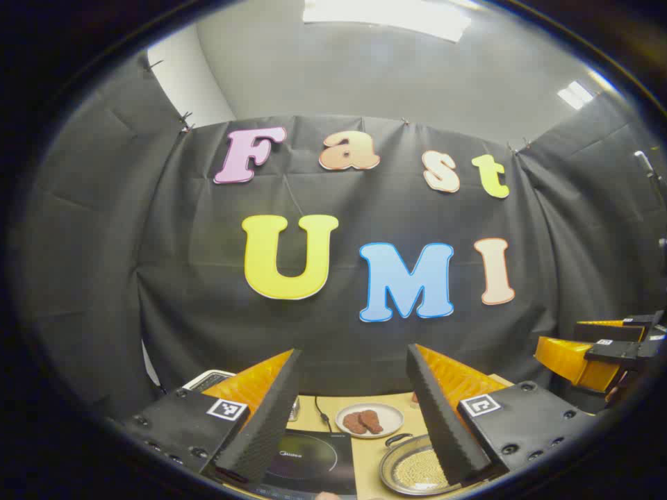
**Question:** Give me the depth of the surface at (208, 318). Measure in cm. Digits only.
**Answer:** 70

**Question:** What is the distance between the camera and the surface at (292, 155) (cm)? Digits only.
**Answer:** 91

**Question:** Quick one: depth of the surface at (222, 114) (cm)? Digits only.
**Answer:** 177

**Question:** Which is farther away in this picture, the surface at (454, 100) or the surface at (535, 248)?
**Answer:** surface at (454, 100)

**Question:** Give an estimate of the distance between the surface at (535, 248) and the surface at (208, 318). Measure in cm. Digits only.
**Answer:** 150

**Question:** Compute the depth of the surface at (304, 137) in camera coordinates. Measure in cm. Digits only.
**Answer:** 95

